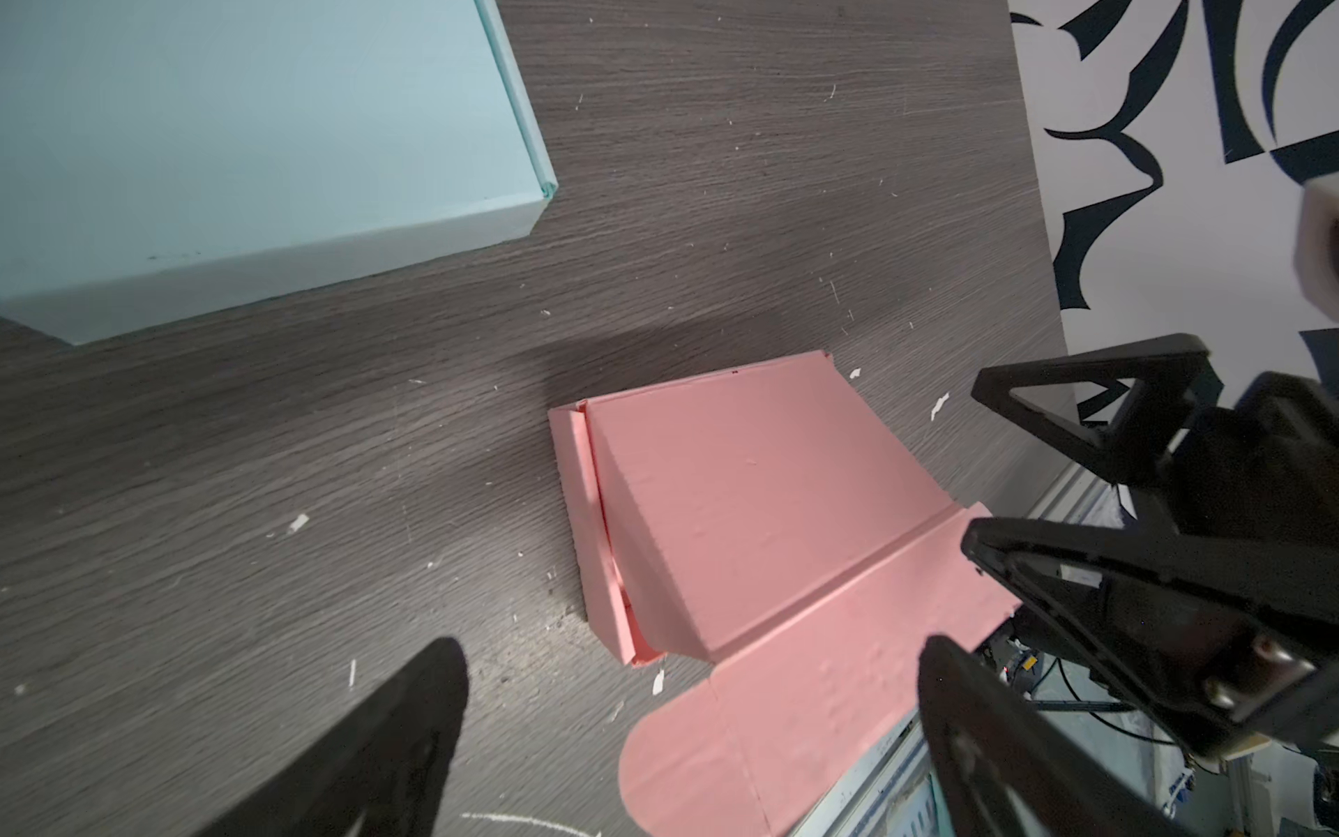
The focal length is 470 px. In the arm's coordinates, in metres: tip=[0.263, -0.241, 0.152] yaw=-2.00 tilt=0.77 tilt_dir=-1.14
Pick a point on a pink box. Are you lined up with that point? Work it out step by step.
Pink box: pixel (769, 533)
Going straight down, the gripper lands at: (516, 546)
Offset right in the image ≈ 0.068 m
Offset up in the image ≈ 0.012 m
Image right, in the arm's axes = (cos(yaw), sin(yaw)) = (cos(-2.00), sin(-2.00)) = (-0.416, -0.909)
Image up, in the arm's axes = (-sin(yaw), cos(yaw)) = (0.909, -0.416)
Move = offset right * image right + offset up * image up = 0.068 * (-0.416, -0.909) + 0.012 * (0.909, -0.416) = (-0.017, -0.067) m
New position = tip + move = (0.263, -0.241) + (-0.017, -0.067) = (0.246, -0.308) m
Distance to move = sqrt((-0.017)^2 + (-0.067)^2) = 0.069 m
Lined up (within 0.02 m)? 0.069 >= 0.02, so no
